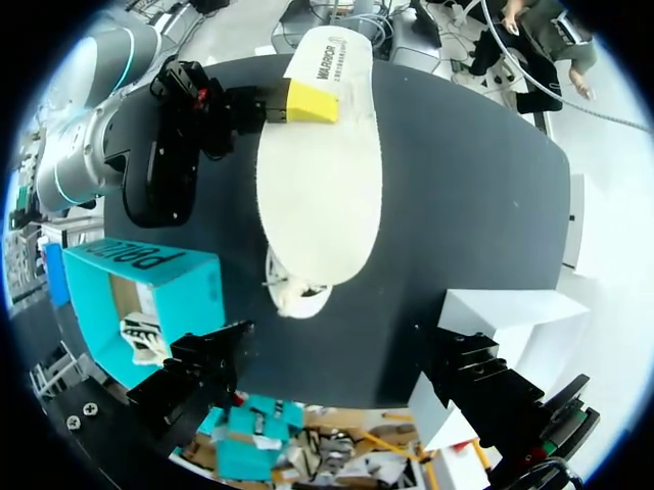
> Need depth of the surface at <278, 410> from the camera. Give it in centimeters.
97.8cm
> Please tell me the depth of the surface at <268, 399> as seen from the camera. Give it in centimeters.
101.4cm
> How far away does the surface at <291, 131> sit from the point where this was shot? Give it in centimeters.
12.6cm
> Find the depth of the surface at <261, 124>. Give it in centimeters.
12.5cm
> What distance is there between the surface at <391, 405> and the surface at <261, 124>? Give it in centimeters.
53.5cm
